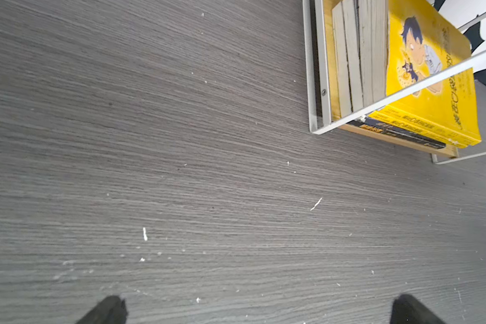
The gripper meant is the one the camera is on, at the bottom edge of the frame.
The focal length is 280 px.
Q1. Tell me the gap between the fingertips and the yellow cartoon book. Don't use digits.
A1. Thirty-four centimetres.

